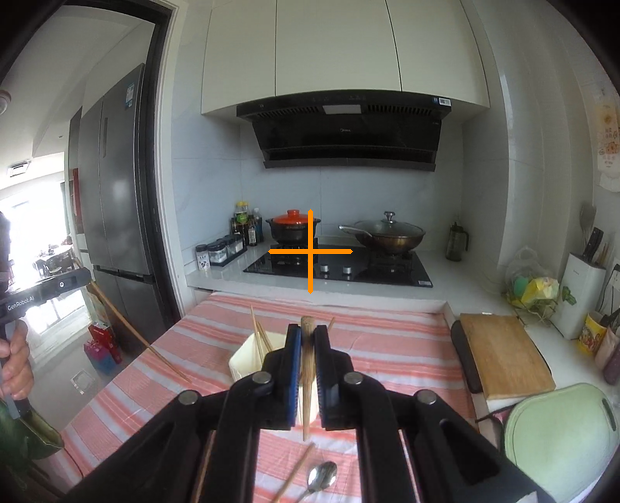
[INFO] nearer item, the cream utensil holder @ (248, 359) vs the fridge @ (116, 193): The cream utensil holder.
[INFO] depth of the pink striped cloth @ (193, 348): 59.5 centimetres.
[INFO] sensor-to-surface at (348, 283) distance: 85.6 centimetres.
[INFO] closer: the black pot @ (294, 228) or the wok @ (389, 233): The wok.
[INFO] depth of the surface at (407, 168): 108.9 centimetres.
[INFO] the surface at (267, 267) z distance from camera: 100.3 centimetres.
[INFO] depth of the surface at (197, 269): 101.7 centimetres.
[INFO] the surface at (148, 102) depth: 61.8 centimetres.
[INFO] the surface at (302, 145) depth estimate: 105.4 centimetres.
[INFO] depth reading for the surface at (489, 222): 74.5 centimetres.
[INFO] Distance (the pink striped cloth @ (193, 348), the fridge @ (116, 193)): 89.7 centimetres.
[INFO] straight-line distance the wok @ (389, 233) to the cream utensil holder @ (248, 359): 67.6 centimetres.
